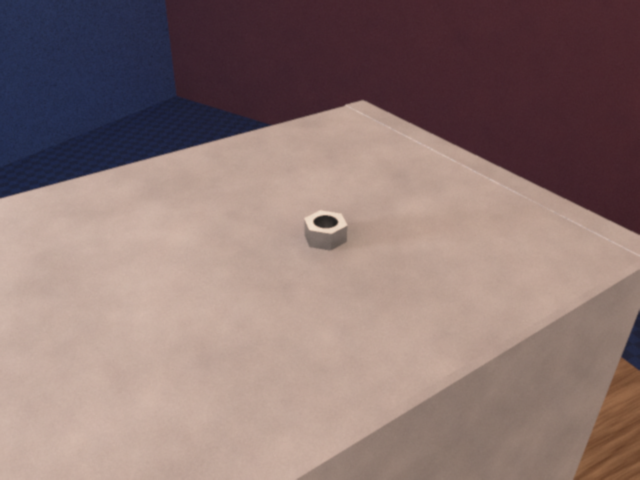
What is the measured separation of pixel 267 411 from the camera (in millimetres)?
222

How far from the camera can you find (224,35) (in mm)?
3462

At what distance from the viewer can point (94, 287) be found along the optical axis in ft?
0.92

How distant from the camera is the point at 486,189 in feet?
1.18

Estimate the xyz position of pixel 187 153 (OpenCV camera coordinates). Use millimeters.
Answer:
(-83, -54, 392)

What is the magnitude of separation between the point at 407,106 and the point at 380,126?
2658mm

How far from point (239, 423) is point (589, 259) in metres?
0.19

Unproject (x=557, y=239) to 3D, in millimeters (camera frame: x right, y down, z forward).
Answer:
(121, 0, 317)

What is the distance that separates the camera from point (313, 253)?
0.30 m

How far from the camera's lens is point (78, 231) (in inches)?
12.48

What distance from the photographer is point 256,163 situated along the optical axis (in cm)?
38.2

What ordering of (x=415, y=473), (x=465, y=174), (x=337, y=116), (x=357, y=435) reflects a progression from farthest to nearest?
(x=337, y=116)
(x=465, y=174)
(x=415, y=473)
(x=357, y=435)

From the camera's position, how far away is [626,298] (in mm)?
305

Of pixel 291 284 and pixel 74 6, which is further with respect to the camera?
pixel 74 6

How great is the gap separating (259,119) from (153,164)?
329.7 cm

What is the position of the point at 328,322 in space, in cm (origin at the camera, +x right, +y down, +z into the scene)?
(0.4, 3.5, 26.2)

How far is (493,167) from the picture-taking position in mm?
381

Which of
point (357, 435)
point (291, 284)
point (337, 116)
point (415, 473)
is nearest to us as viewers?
point (357, 435)

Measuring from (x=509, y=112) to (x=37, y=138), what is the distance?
2.33 metres

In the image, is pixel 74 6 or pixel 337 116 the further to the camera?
pixel 74 6

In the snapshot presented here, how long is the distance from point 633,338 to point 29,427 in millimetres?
2256

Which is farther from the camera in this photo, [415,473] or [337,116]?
[337,116]

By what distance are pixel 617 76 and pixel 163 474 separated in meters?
2.61
